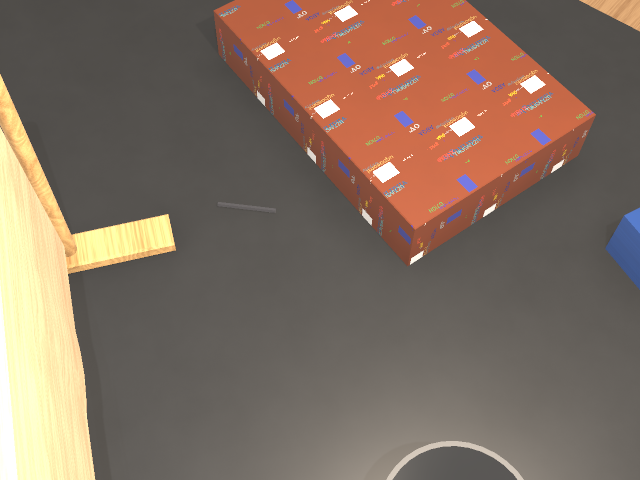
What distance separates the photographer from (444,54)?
721mm

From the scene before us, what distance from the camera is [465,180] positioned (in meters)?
0.654

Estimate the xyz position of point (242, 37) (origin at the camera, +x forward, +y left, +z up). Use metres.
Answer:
(0.728, 0.066, 0.171)

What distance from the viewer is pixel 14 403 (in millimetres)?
352

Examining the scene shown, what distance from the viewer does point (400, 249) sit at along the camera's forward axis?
2.204 ft

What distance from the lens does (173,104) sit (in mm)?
761

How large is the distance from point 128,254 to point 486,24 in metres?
0.359

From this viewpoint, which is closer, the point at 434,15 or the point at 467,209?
the point at 467,209

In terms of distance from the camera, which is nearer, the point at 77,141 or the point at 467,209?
the point at 467,209

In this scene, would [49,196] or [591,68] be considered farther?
[591,68]

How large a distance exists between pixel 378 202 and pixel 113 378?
0.777 ft

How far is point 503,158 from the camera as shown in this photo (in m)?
0.665

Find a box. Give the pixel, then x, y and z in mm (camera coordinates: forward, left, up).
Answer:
(406,106), at (691, -69, 107)

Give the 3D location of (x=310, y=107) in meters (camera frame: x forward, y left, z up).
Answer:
(0.689, 0.008, 0.106)

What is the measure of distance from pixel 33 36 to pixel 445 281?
17.57 inches

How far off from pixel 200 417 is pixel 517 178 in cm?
30.8

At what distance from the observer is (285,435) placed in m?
0.605

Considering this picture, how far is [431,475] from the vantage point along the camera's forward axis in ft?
1.692
